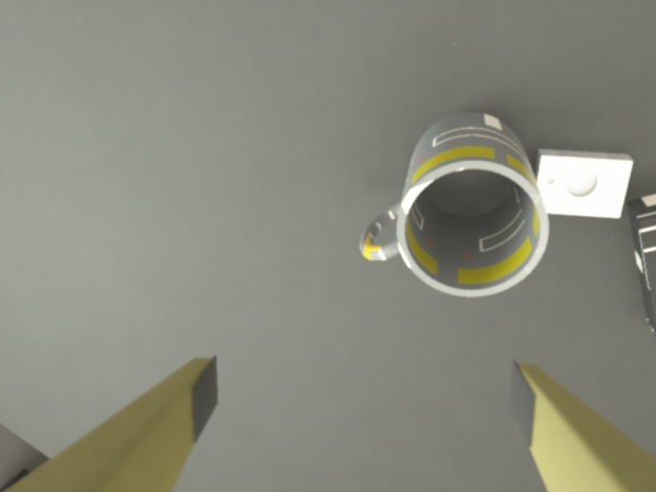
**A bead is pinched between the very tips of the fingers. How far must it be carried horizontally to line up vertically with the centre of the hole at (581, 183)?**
13.5 centimeters

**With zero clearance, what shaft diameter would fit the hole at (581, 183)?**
2.3 centimeters

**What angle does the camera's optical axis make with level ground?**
61°

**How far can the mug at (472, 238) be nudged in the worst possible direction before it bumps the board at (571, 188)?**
0.7 centimeters

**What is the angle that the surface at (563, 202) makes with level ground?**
0°

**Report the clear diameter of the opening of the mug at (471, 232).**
8.2 centimeters

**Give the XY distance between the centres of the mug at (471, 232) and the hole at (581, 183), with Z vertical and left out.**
8.5 centimeters

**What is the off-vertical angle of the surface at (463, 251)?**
1°

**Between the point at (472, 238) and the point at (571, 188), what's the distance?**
8.7 centimeters

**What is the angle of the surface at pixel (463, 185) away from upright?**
90°

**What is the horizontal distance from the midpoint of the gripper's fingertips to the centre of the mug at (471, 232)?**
6.7 centimeters

